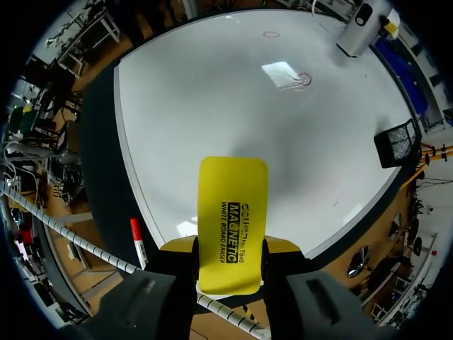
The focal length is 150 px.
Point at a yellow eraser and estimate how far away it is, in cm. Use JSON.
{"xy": [231, 182], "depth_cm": 9.3}
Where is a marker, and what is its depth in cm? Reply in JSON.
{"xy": [134, 221], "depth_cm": 19.8}
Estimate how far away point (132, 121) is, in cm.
21.2
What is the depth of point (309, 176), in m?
0.196
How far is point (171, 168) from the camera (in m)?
0.203
